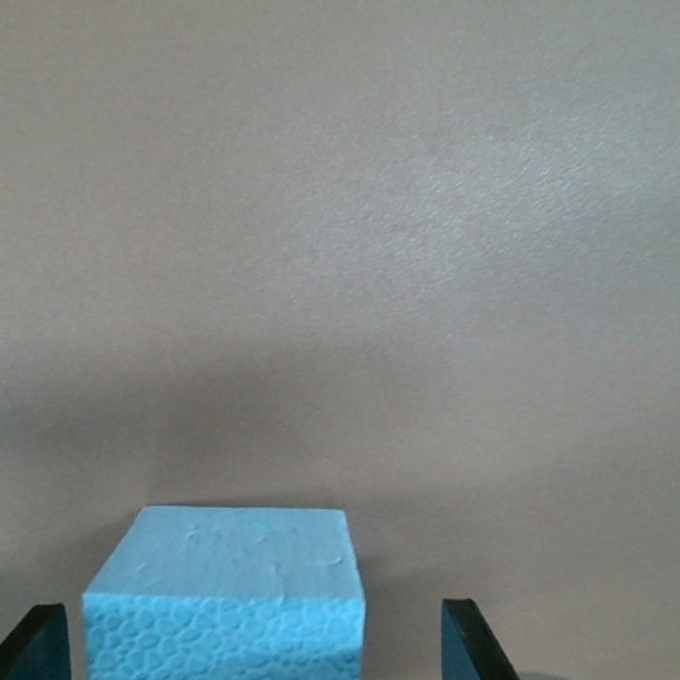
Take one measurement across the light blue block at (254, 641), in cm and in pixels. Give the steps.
Real size ≈ 5.6 cm
Edge pixels: (87, 641), (360, 641)
Size in the image = 360 - 87 = 273 px
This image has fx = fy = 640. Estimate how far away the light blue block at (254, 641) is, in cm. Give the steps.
Distance from the camera = focal length * real size / size in the image = 640 * 5.6 / 273 = 13.1 cm
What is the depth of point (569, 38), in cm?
17.8
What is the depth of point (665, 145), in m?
0.181
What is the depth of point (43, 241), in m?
0.181
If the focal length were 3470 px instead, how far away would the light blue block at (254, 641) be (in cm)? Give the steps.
Distance from the camera = focal length * real size / size in the image = 3470 * 5.6 / 273 = 71.2 cm
